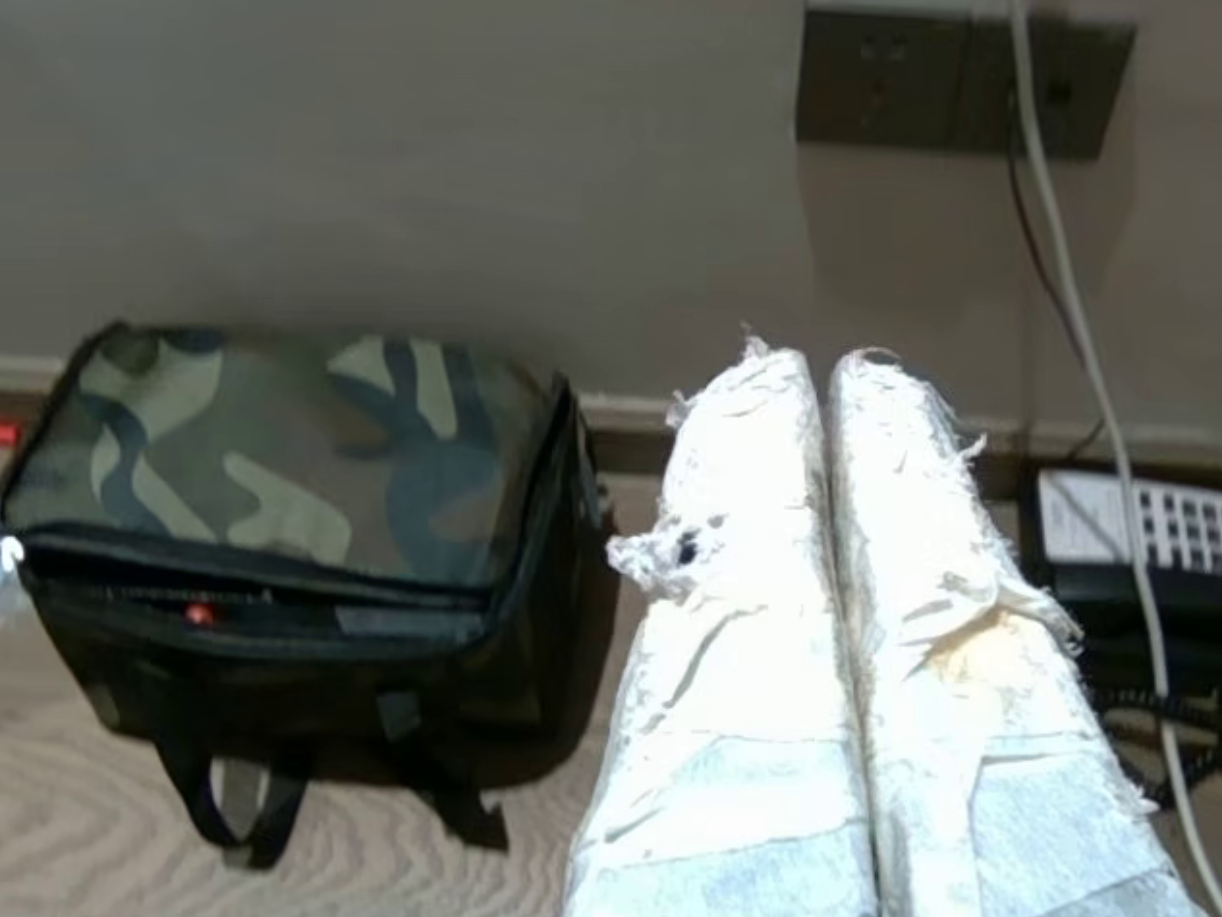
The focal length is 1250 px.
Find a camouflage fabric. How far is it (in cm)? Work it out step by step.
Position in the image: (325, 448)
Opposite edges: (49, 416), (528, 474)
Size in pixels = sqrt((528 - 49)^2 + (474 - 416)^2) = 482 px
Physical size: about 30.3 cm
Distance = focal length * physical size / size in pixels = 1250 * 30.3 / 482 = 78.6 cm
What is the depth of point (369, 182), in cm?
79.3
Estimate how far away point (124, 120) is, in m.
0.768
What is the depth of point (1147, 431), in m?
0.923
